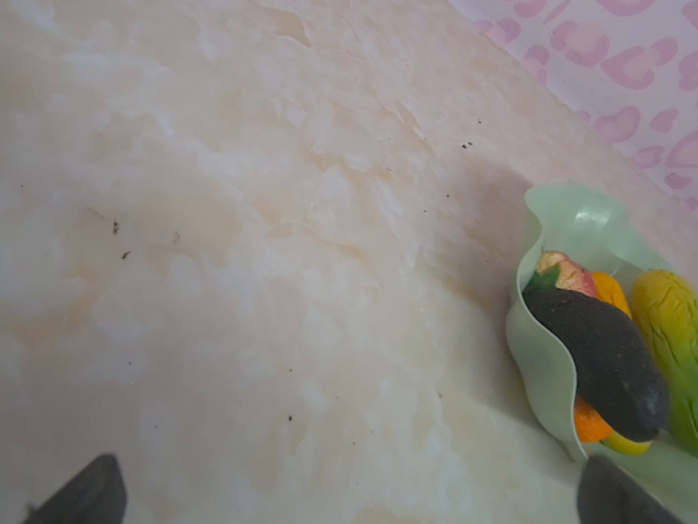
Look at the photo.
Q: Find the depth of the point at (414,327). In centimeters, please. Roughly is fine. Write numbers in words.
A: twenty-nine centimetres
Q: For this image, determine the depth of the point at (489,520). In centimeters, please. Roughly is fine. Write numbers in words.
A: twenty-six centimetres
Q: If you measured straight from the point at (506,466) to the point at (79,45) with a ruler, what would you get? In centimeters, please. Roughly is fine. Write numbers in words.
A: thirty-two centimetres
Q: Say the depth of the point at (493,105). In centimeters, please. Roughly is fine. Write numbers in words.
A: forty-seven centimetres
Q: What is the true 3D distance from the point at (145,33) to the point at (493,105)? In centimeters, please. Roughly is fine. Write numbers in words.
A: thirty-four centimetres
